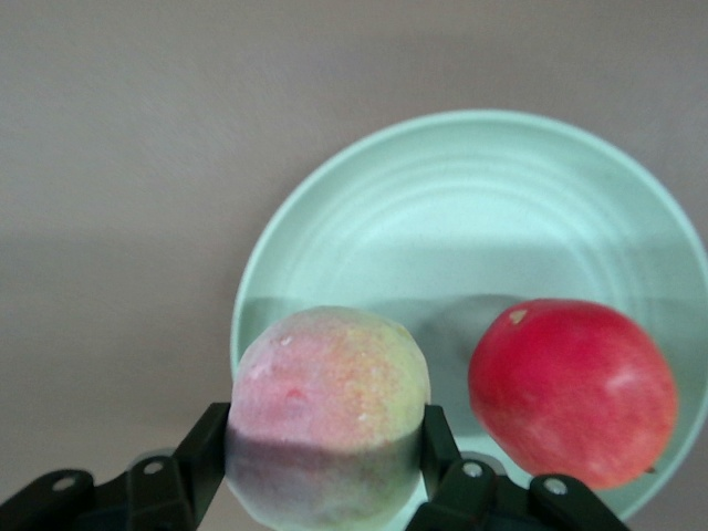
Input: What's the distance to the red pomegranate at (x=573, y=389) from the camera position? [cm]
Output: 15.0 centimetres
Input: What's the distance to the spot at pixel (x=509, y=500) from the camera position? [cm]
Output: 10.5 centimetres
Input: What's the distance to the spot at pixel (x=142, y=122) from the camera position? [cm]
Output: 21.7 centimetres
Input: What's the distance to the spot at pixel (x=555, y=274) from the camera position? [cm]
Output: 21.6 centimetres
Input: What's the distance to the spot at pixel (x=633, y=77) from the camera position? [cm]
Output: 20.5 centimetres
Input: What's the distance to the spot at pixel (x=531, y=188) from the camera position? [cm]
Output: 20.8 centimetres
